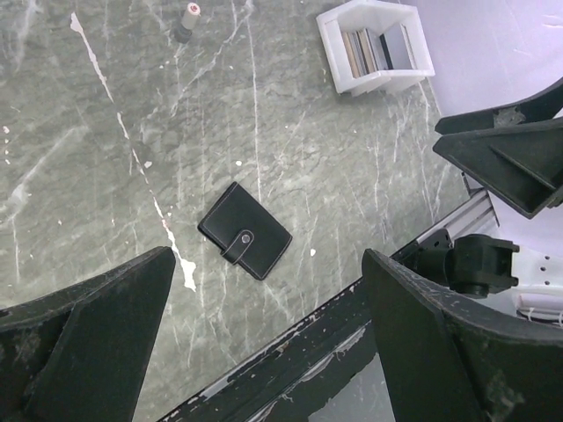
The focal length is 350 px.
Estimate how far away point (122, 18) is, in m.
0.391
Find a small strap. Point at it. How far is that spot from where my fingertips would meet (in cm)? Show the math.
Where the fingertips would meet: pixel (283, 256), depth ≈ 14.9 cm
Small strap: pixel (241, 242), depth ≈ 40.6 cm
Ahead = object depth − fingertip depth = 40.6 − 14.9 = 25.7 cm
Right of the fingertips ≈ -4.7 cm
Down from the fingertips ≈ 1.5 cm
Straight-line distance = √(ahead² + right² + down²) = √(25.7² + (-4.7)² + 1.5²) = 26.2 cm
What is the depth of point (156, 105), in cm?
39.8
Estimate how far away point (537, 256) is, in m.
0.462
